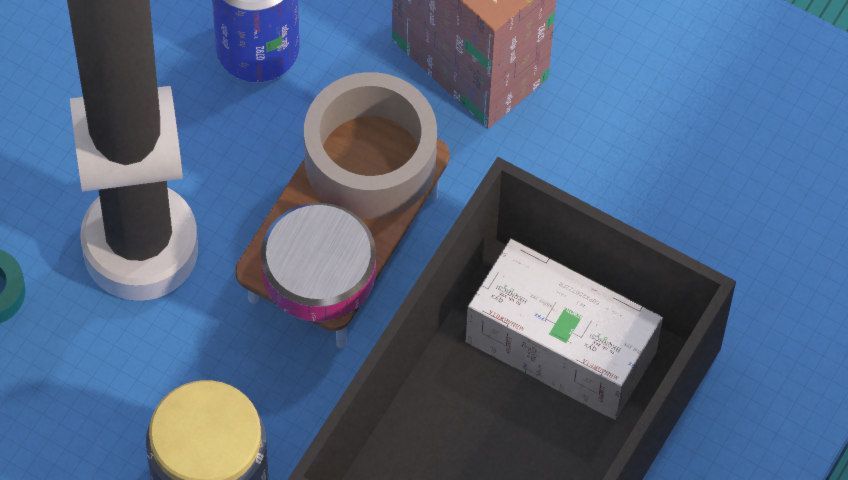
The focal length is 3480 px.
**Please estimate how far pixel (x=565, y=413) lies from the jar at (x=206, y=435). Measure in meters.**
0.29 m

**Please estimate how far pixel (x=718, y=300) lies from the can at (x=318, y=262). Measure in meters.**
0.29 m

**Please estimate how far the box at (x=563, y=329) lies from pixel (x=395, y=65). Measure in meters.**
0.30 m

